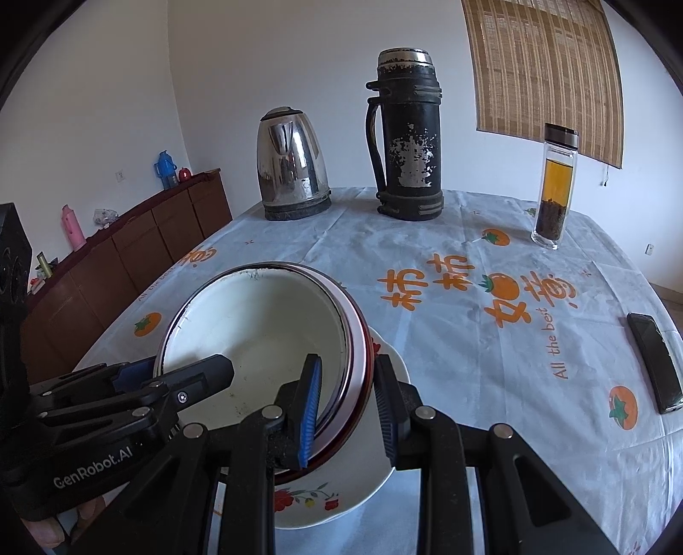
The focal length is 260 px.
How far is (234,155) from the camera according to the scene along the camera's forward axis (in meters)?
1.919

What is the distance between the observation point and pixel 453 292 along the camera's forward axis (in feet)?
0.965

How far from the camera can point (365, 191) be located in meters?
0.645

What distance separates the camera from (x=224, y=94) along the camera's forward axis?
1544mm

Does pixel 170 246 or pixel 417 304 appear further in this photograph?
pixel 170 246

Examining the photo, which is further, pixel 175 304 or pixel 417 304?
pixel 175 304

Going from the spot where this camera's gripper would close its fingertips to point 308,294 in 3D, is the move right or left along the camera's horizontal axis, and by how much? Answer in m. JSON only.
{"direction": "left", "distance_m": 0.020}

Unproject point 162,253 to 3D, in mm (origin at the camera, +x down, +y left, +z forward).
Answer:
(-319, 1426, 1684)

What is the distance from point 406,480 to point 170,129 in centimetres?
293.4

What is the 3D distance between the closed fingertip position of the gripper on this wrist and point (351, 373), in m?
0.025

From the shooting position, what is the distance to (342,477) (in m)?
0.126

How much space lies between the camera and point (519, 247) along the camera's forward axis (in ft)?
1.184

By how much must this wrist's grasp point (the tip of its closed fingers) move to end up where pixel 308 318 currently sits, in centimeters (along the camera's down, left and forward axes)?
(-2.3, 2.1, 1.9)

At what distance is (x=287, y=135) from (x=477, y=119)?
1430 mm

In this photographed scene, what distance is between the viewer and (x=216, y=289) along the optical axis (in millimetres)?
147

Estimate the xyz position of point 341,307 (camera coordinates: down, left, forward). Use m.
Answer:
(0.006, 0.001, 0.126)

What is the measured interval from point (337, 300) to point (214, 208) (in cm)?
244.5

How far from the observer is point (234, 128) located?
5.731 ft

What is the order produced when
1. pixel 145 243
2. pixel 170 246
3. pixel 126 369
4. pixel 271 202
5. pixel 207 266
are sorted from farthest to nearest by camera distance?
1. pixel 170 246
2. pixel 145 243
3. pixel 271 202
4. pixel 207 266
5. pixel 126 369

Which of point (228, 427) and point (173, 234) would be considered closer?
point (228, 427)

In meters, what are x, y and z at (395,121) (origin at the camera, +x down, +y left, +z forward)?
(-0.293, -0.086, 0.371)

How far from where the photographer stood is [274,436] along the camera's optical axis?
2.83 inches

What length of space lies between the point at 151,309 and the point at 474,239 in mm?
544

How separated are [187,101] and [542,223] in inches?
111.07

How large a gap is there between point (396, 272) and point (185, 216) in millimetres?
2126

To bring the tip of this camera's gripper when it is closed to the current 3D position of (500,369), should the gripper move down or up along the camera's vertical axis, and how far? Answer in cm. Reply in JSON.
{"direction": "down", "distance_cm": 3.3}

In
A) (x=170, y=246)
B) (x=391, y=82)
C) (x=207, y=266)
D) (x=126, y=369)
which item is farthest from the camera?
(x=170, y=246)
